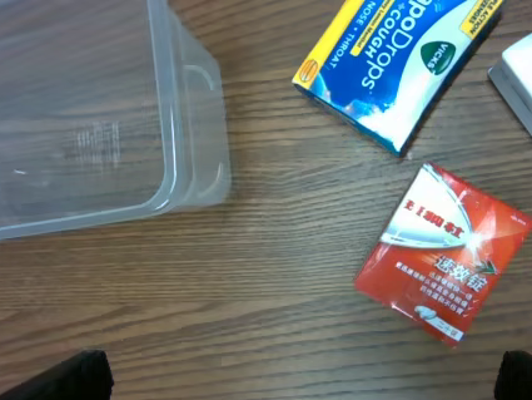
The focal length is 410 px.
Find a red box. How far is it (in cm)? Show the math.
Position in the image: (456, 232)
Opposite edges: (407, 315), (480, 192)
Size in pixels = sqrt((480 - 407)^2 + (315 - 192)^2) = 143 px
Real size: about 8.2 cm
Depth = focal length * real size / size in pixels = 410 * 8.2 / 143 = 23.5 cm
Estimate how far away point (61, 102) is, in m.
0.33
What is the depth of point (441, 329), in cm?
23.5
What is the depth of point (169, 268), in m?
0.31
